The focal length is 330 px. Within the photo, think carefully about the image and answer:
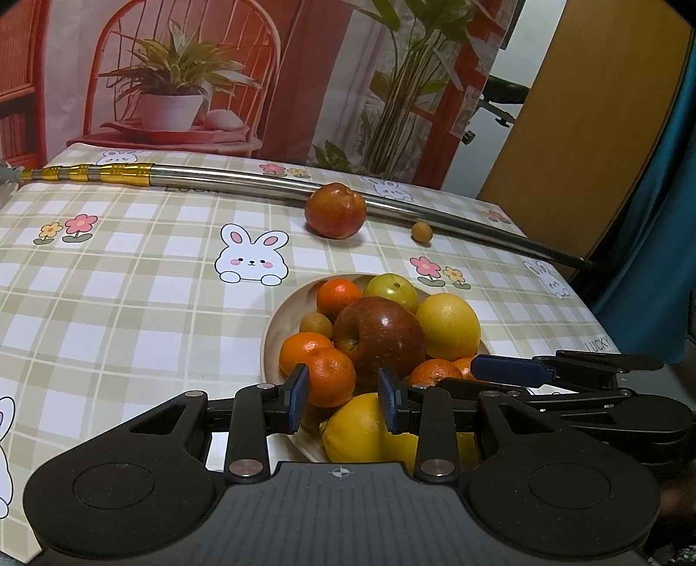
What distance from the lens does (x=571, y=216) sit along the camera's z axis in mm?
579

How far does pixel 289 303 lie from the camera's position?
0.797ft

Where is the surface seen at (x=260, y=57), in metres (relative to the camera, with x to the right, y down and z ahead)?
(-0.161, -0.470, 0.504)

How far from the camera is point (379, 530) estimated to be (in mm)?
42

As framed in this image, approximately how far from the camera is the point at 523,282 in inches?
17.15

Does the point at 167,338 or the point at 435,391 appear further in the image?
the point at 167,338

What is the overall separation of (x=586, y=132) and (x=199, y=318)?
2.527 ft

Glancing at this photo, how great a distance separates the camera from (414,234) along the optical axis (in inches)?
16.44

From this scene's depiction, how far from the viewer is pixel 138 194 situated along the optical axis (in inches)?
12.95

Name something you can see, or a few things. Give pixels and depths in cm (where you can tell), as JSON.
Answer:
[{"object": "dark red apple", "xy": [378, 333], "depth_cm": 20.0}, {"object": "big yellow citrus", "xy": [448, 327], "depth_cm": 24.1}, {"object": "small brown fruit", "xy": [422, 231], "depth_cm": 41.2}, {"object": "green fruit", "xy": [391, 290]}, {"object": "beige plate", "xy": [278, 322], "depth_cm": 23.0}, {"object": "long metal pole", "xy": [226, 183], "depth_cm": 36.8}]

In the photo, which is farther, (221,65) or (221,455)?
(221,65)

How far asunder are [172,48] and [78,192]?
36.8cm

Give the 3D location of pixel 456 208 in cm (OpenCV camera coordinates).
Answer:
(21.7, -16.2, 56.9)

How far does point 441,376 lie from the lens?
19.0cm

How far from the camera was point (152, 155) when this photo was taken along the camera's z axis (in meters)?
0.415

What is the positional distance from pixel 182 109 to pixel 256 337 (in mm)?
570

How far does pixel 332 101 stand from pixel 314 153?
13.5 cm

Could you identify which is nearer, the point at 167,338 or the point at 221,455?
the point at 221,455
